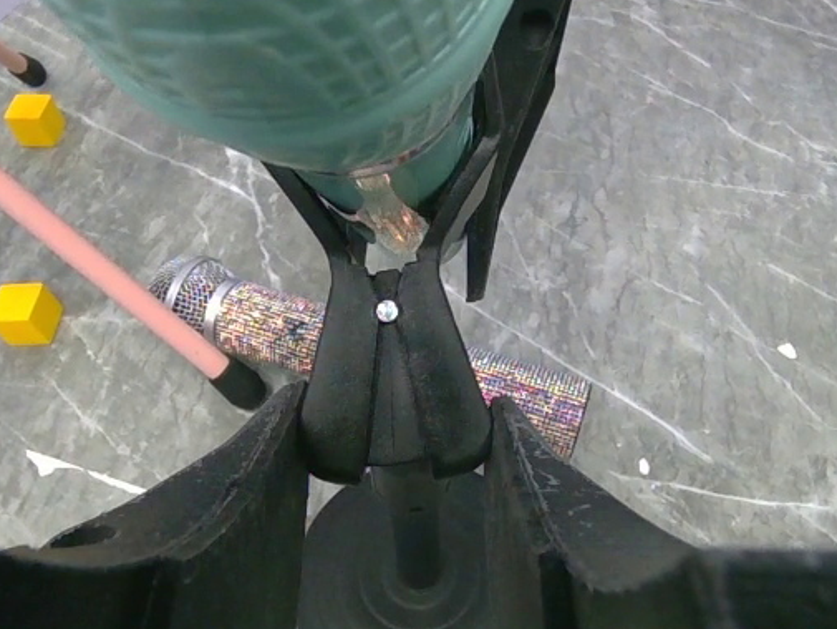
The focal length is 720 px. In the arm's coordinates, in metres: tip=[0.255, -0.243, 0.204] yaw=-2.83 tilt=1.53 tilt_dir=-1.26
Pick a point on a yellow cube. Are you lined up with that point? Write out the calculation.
Yellow cube: at (24, 312)
Spot straight below the gripper: (404, 408)
Gap right in the image ≈ -0.229 m
Gap up in the image ≈ 0.158 m
Image right, in the arm's axes = (cos(yaw), sin(yaw)) = (cos(-2.83), sin(-2.83)) = (-0.952, -0.307)
Image up, in the arm's axes = (-sin(yaw), cos(yaw)) = (0.307, -0.952)
Move = gap right · image right + gap up · image up = -0.229 · (-0.952, -0.307) + 0.158 · (0.307, -0.952) = (0.267, -0.080) m
New position = tip + move = (0.255, -0.243) + (0.267, -0.080) = (0.522, -0.323) m
Distance to move = √(0.267² + (-0.080)²) = 0.279 m
Lined up (within 0.02 m)? 0.279 ≥ 0.02, so no
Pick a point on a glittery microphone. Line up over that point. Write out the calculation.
Glittery microphone: at (257, 321)
Spot straight below the gripper: (404, 408)
Gap right in the image ≈ -0.093 m
Gap up in the image ≈ 0.138 m
Image right, in the arm's axes = (cos(yaw), sin(yaw)) = (cos(-2.83), sin(-2.83)) = (-0.952, -0.307)
Image up, in the arm's axes = (-sin(yaw), cos(yaw)) = (0.307, -0.952)
Move = gap right · image right + gap up · image up = -0.093 · (-0.952, -0.307) + 0.138 · (0.307, -0.952) = (0.131, -0.103) m
New position = tip + move = (0.255, -0.243) + (0.131, -0.103) = (0.386, -0.346) m
Distance to move = √(0.131² + (-0.103)²) = 0.167 m
Lined up to begin with (within 0.02 m)? 0.167 ≥ 0.02, so no
